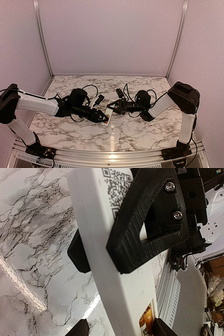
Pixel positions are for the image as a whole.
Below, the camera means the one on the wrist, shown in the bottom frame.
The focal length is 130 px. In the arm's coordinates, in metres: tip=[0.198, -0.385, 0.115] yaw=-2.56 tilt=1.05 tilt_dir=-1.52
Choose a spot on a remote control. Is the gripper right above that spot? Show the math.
Remote control: at (124, 294)
Spot straight below the gripper: (120, 325)
Offset right in the image ≈ -0.029 m, after correcting for the viewing angle (in raw pixels, the point is right of the landing spot)
Offset up in the image ≈ 0.019 m
Image right, in the arm's axes = (cos(yaw), sin(yaw)) = (cos(-2.56), sin(-2.56)) = (-0.836, -0.549)
Image up, in the arm's axes = (-sin(yaw), cos(yaw)) = (0.549, -0.836)
Move = offset right × image right + offset up × image up = -0.029 × (-0.836, -0.549) + 0.019 × (0.549, -0.836) = (0.035, 0.000) m
Goal = tip + move = (0.198, -0.385) + (0.035, 0.000) = (0.233, -0.385) m
Length of the move = √(0.035² + 0.000²) = 0.035 m
Lined up (within 0.02 m)? 0.035 ≥ 0.02, so no
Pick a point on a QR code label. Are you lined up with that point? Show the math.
QR code label: at (116, 184)
Spot straight below the gripper: (120, 325)
Offset right in the image ≈ -0.049 m
Offset up in the image ≈ 0.061 m
Image right, in the arm's axes = (cos(yaw), sin(yaw)) = (cos(-2.56), sin(-2.56)) = (-0.836, -0.549)
Image up, in the arm's axes = (-sin(yaw), cos(yaw)) = (0.549, -0.836)
Move = offset right × image right + offset up × image up = -0.049 × (-0.836, -0.549) + 0.061 × (0.549, -0.836) = (0.074, -0.024) m
Goal = tip + move = (0.198, -0.385) + (0.074, -0.024) = (0.272, -0.409) m
Length of the move = √(0.074² + (-0.024)²) = 0.078 m
Lined up (within 0.02 m)? 0.078 ≥ 0.02, so no
